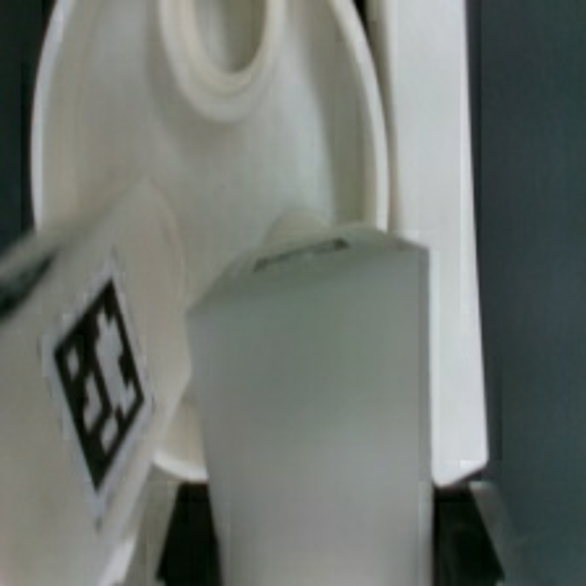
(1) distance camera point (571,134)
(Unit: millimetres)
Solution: 145 mm
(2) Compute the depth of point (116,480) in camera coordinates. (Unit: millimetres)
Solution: 91 mm
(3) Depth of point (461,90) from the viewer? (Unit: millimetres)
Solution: 111 mm
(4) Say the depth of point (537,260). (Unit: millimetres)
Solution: 155 mm
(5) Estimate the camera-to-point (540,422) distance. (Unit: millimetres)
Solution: 170 mm
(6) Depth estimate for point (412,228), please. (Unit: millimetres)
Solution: 120 mm
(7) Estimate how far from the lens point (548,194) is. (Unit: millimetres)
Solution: 149 mm
